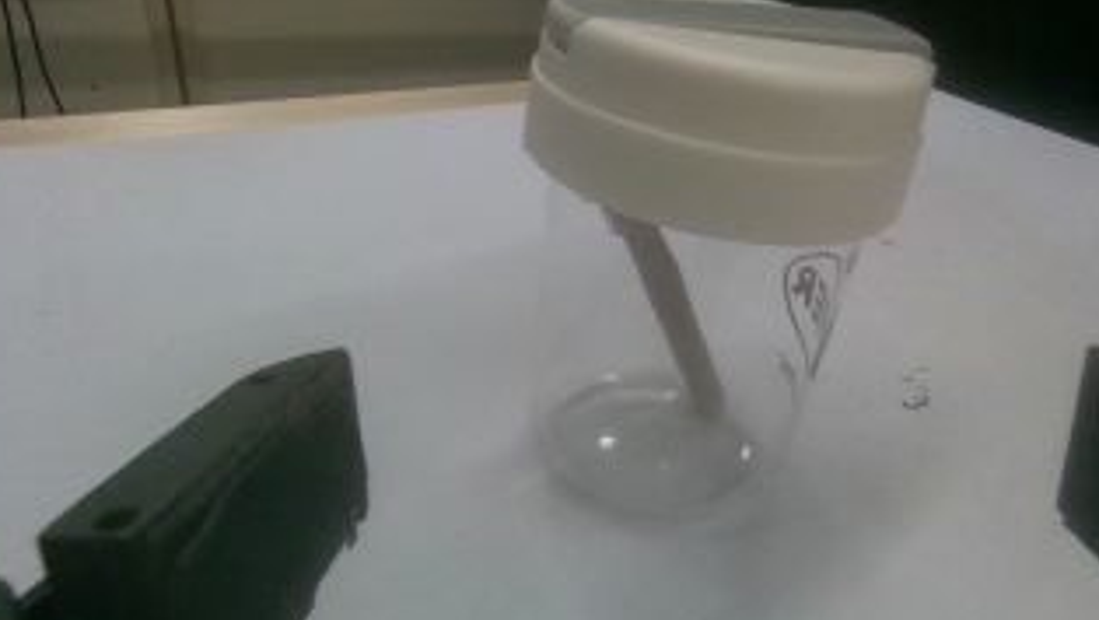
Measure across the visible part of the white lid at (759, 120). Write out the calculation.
True span ≈ 7.3 cm
Opposite edges: (534, 85), (917, 146)
Span in pixels = √((917 - 534)² + (146 - 85)²) = 388 px
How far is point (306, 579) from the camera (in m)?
0.079
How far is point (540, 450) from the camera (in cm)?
21.0
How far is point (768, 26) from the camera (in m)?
0.145
